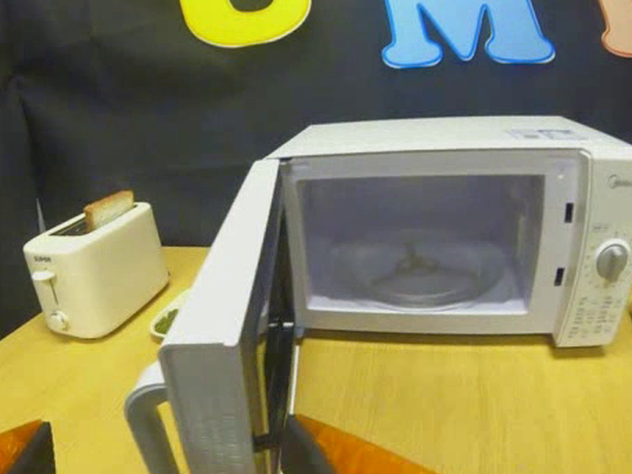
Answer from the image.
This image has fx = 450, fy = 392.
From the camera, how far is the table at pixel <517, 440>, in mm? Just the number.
351
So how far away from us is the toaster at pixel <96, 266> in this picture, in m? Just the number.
0.547
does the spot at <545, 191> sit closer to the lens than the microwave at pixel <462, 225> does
Yep
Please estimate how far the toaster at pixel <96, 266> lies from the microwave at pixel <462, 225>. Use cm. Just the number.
52.9
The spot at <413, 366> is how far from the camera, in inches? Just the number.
18.6
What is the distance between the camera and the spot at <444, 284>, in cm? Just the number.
55.8
